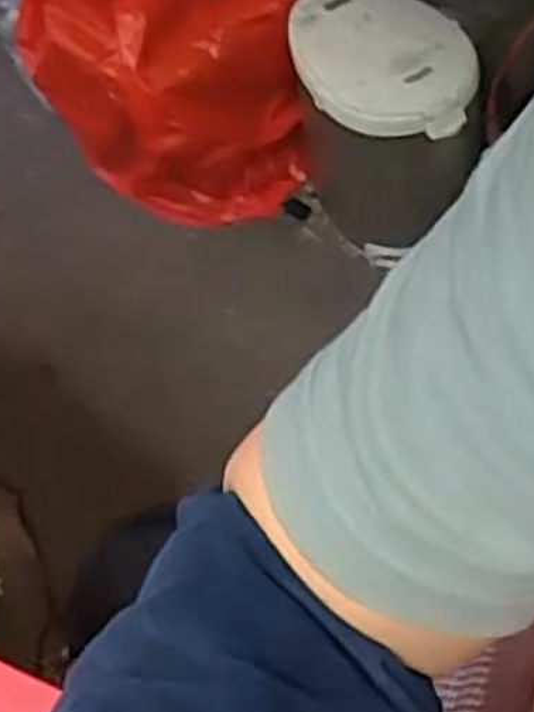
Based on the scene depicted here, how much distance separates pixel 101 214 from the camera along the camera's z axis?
5.320 ft

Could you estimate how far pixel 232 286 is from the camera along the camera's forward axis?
152.3 cm

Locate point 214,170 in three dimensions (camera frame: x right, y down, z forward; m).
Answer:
(-0.075, -0.274, 1.557)

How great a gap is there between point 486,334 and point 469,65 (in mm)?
1143

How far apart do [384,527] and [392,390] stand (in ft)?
0.12

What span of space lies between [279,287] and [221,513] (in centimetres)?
119.7

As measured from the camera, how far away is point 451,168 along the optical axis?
1268 millimetres

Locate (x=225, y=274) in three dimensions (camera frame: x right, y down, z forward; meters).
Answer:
(-0.058, -0.118, 1.530)

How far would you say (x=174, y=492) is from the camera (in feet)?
4.26

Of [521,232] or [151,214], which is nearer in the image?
[521,232]

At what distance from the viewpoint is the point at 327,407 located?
11.53 inches

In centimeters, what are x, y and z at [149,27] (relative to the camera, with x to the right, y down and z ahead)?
(-15.3, -43.5, 141.1)

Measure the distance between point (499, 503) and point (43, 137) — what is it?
1526 millimetres

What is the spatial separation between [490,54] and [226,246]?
1.593 ft

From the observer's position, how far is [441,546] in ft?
0.85

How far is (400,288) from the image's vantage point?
28.2 cm

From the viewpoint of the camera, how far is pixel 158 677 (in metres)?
0.27

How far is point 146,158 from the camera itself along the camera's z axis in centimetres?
151.7

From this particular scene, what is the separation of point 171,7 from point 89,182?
32.2 centimetres
